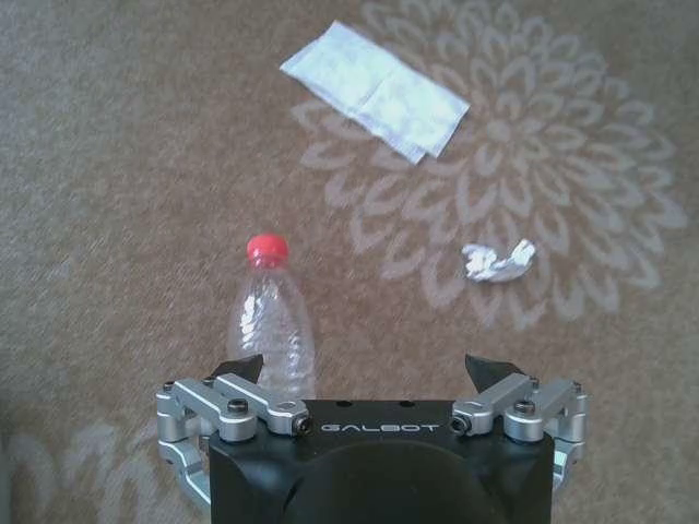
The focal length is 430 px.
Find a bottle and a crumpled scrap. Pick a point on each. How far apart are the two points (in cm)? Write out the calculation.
Bottle: at (272, 324), depth ≈ 31.4 cm
Crumpled scrap: at (498, 262), depth ≈ 39.7 cm
Difference in the image plane ≈ 20.1 cm
Depth difference = 39.7 − 31.4 = 8.3 cm
Distance = √(difference in the image plane² + depth difference²) = √(20.1² + 8.3²) = 21.7 cm
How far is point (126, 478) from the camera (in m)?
0.303
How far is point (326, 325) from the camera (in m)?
0.366
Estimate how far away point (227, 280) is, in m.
0.369
